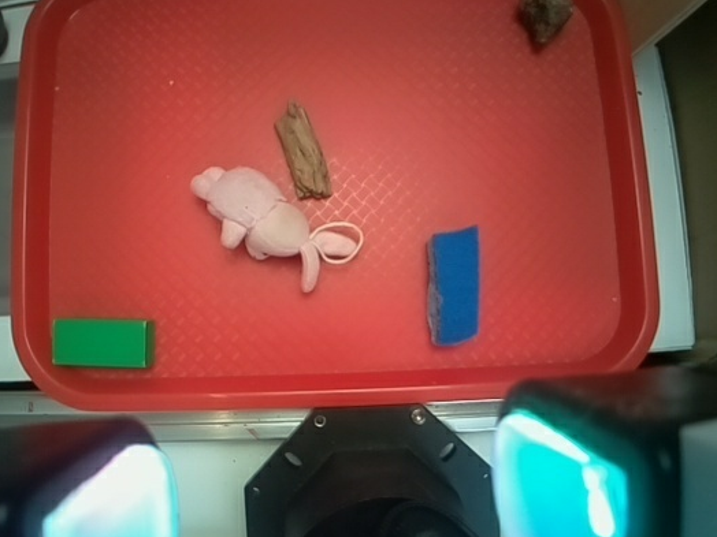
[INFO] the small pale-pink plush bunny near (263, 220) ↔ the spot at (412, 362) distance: 0.13 m
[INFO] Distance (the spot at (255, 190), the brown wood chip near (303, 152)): 0.05 m
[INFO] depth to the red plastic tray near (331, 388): 0.26 m
